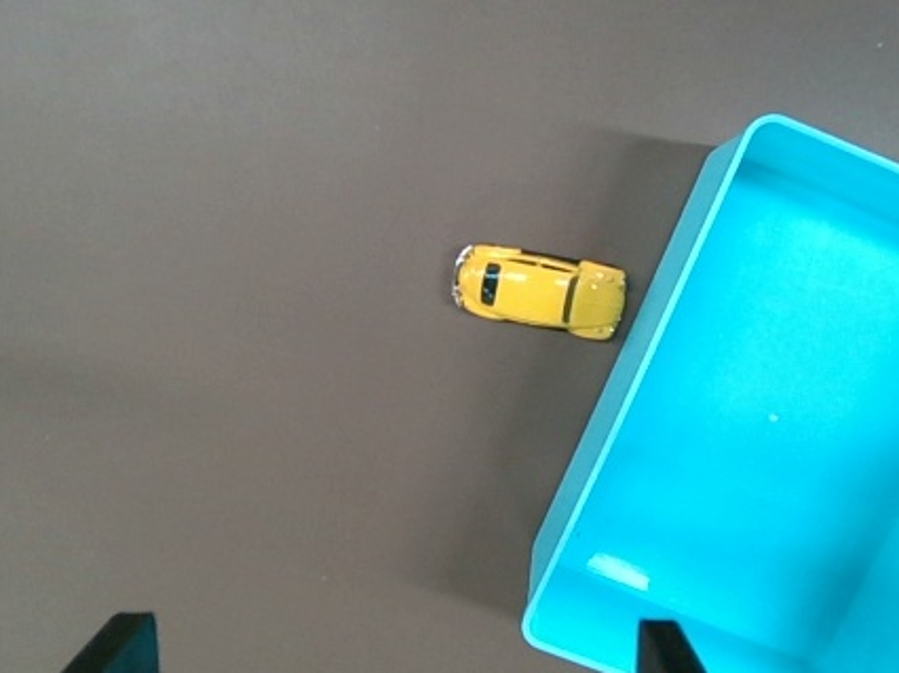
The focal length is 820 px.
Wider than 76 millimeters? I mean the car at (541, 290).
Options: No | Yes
No
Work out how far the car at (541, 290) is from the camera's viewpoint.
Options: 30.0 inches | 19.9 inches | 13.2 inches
19.9 inches
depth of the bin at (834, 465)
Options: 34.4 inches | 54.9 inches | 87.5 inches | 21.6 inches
21.6 inches
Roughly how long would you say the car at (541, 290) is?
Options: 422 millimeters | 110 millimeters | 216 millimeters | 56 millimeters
110 millimeters
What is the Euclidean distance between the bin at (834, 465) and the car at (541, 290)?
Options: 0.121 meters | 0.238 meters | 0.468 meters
0.238 meters
